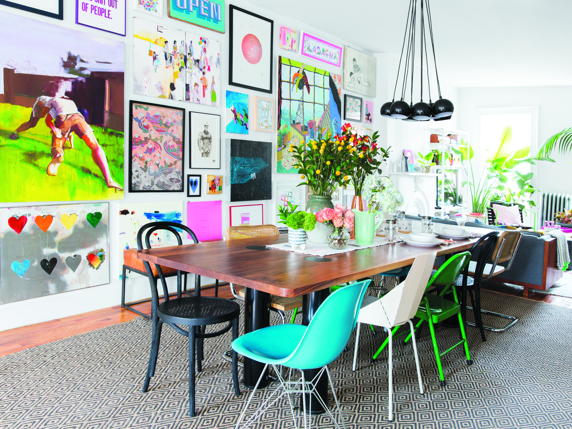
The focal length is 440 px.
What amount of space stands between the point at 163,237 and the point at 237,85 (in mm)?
1793

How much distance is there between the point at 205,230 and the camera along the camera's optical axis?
4614 mm

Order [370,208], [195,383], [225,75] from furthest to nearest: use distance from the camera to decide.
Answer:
[225,75] → [370,208] → [195,383]

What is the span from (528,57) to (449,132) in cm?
186

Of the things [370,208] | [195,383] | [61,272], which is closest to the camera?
[195,383]

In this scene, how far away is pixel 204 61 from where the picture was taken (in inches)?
174

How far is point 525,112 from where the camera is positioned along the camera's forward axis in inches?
336

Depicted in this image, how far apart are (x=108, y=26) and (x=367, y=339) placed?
3292 mm

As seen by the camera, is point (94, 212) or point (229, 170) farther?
point (229, 170)

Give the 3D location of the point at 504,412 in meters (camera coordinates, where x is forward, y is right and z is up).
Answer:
(2.28, 1.14, -1.03)

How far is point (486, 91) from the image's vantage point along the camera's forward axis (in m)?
8.95

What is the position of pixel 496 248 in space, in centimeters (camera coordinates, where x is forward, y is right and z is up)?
(336, 161, -26)

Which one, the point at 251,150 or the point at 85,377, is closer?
the point at 85,377

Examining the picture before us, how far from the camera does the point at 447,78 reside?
26.4ft

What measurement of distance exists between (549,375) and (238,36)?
13.5ft

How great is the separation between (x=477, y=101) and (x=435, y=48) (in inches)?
134

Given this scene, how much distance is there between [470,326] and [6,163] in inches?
150

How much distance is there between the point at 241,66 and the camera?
4.77 metres

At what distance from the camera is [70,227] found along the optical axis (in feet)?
11.9

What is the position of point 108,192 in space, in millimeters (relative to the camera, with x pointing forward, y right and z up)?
(3849, -1520, 192)

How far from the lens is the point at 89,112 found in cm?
368

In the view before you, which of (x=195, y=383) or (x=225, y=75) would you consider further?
(x=225, y=75)

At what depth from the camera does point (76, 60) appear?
3583 millimetres
